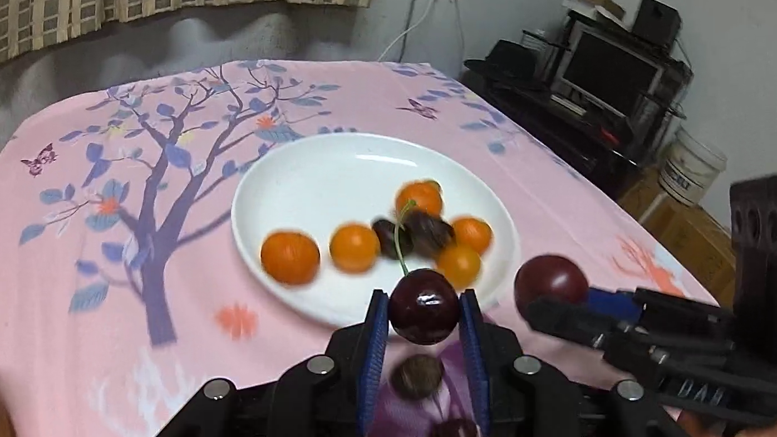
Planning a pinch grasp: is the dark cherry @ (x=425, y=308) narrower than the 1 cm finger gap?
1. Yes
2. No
2

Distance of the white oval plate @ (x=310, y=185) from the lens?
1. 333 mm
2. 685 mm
1

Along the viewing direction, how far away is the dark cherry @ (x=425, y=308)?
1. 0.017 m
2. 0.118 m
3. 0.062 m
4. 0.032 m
2

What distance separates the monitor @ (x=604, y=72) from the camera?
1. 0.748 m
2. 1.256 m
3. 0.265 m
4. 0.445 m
2

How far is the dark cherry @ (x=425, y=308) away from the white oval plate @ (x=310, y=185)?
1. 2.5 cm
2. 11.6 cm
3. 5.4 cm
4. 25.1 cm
4

